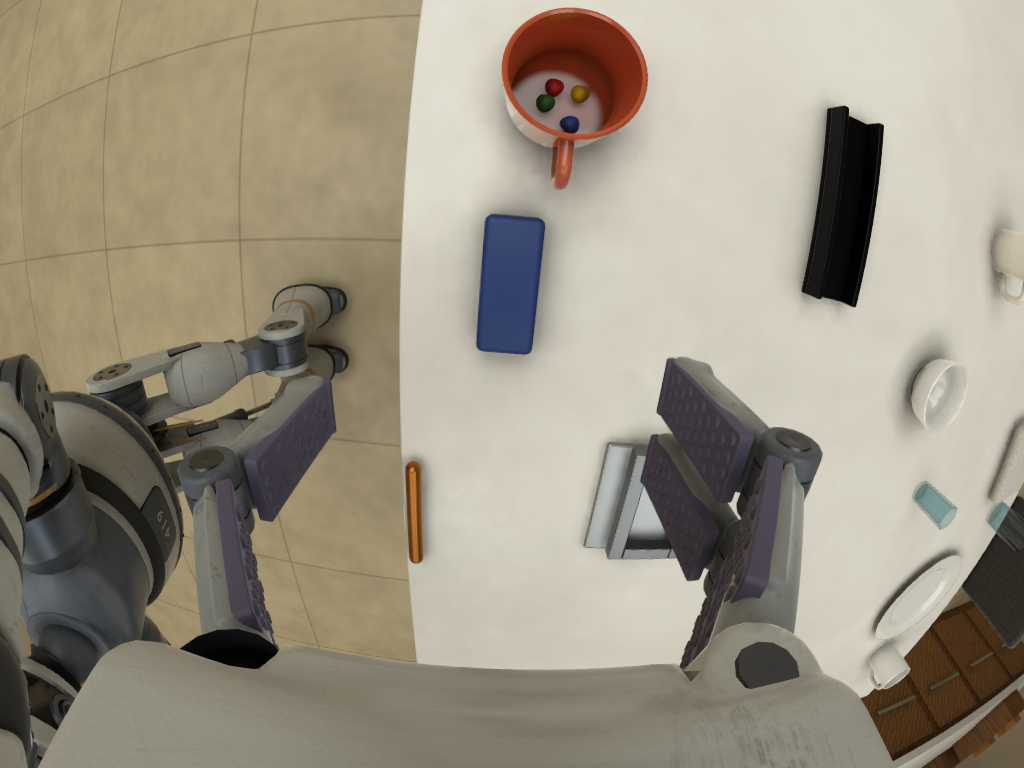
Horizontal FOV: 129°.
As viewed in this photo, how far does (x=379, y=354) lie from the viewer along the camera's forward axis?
121.2 centimetres

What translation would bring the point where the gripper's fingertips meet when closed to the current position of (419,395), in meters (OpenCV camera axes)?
(-0.086, -0.001, 0.317)

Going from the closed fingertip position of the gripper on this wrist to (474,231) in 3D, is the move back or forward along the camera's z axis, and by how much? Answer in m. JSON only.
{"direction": "forward", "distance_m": 0.254}

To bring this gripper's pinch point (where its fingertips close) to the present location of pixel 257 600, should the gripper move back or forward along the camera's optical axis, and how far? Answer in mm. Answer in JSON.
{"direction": "back", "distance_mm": 70}

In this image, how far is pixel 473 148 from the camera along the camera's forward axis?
354mm

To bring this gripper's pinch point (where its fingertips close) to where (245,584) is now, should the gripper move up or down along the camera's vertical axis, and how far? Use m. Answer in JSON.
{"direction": "down", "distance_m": 0.019}

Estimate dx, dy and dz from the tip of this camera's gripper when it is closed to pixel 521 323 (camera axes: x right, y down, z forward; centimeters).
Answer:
(1.4, -6.4, 25.7)

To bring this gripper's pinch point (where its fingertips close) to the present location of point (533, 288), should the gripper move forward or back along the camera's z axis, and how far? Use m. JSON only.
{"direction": "forward", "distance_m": 0.245}

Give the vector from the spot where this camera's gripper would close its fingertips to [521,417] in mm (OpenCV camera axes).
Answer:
(15, 21, 327)

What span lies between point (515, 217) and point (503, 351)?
116 mm

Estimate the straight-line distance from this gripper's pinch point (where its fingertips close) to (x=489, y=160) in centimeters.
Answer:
30.7

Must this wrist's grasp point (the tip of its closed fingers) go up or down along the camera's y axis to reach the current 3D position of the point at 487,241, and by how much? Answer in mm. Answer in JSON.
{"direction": "up", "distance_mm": 129}

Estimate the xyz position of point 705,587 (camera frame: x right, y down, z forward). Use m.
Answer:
(0.049, 0.052, 0.101)

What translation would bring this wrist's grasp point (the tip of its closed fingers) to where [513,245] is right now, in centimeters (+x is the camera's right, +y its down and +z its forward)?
(0.7, -12.5, 23.0)

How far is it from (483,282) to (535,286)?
44 millimetres

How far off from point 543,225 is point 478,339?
11.2cm

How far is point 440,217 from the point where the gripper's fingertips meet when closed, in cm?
30.0

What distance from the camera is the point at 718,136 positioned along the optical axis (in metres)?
0.345

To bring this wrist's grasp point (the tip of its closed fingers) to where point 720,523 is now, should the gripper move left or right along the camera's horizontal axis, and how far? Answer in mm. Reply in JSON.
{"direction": "right", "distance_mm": 58}

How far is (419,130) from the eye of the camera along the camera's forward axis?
34.7 cm
